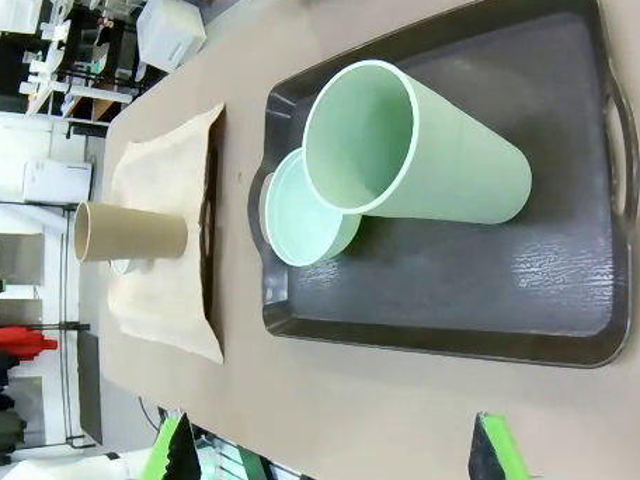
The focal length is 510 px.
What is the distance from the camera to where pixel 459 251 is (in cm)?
40.8

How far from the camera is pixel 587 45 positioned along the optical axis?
331mm

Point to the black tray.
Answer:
[543,305]

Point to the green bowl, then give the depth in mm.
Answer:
[299, 229], 500 mm

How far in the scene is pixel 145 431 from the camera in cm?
294.7

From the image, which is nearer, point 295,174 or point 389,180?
point 389,180

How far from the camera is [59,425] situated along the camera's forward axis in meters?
3.843

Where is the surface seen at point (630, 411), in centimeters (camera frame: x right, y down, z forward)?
(21.5, 11.4, 29.1)

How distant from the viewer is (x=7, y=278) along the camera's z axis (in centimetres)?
377.4

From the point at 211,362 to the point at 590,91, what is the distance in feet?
1.914

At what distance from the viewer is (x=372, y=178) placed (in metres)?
0.341

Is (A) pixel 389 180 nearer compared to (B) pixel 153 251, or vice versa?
(A) pixel 389 180

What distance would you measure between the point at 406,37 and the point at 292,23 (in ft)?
0.707

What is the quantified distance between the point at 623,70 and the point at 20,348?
4.366 metres

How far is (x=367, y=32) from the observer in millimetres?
508

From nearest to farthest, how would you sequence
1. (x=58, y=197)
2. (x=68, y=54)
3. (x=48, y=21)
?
(x=68, y=54)
(x=48, y=21)
(x=58, y=197)

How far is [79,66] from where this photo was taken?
9.265ft

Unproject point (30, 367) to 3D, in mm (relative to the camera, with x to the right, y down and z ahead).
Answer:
(-2475, 1028, 3757)

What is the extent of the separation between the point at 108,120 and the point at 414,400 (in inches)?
145.91
